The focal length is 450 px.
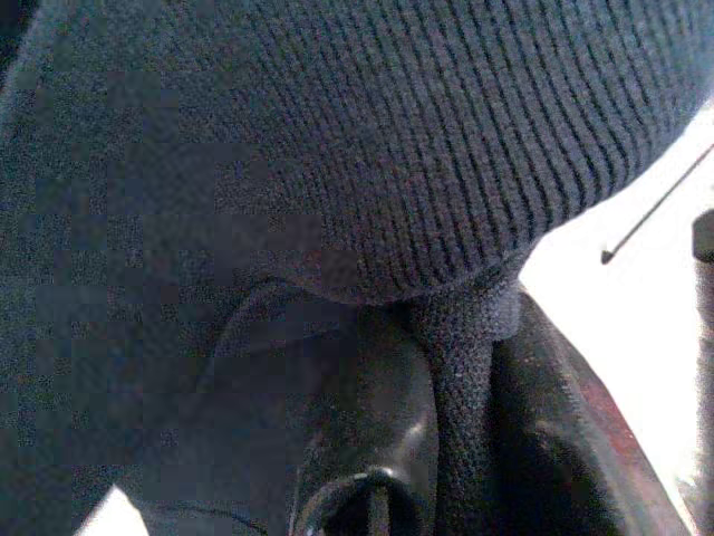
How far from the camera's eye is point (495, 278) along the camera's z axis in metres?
0.064

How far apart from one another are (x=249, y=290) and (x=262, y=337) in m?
0.012

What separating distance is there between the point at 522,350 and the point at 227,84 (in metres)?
0.056

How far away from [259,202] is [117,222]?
3.2cm

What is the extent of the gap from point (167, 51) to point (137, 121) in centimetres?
1.3

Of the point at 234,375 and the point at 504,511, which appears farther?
the point at 234,375

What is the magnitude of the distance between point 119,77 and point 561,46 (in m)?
0.063

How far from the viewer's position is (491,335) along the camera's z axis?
64mm

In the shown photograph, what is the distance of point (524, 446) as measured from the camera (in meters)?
0.058

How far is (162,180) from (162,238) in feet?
0.044

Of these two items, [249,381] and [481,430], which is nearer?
[481,430]

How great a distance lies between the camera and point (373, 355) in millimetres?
63

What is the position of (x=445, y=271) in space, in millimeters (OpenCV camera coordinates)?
(12, 1, 60)

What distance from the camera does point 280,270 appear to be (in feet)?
0.268

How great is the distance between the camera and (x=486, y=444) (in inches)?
2.44

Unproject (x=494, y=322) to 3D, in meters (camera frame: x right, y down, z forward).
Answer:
(0.020, 0.009, 0.064)

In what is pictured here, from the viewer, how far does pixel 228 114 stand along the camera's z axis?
65mm

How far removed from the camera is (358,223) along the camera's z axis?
0.204 ft

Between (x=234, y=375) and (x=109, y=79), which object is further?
(x=234, y=375)

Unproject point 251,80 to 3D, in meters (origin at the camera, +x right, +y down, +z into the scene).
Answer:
(-0.014, -0.025, 0.062)

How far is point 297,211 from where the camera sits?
6.7cm
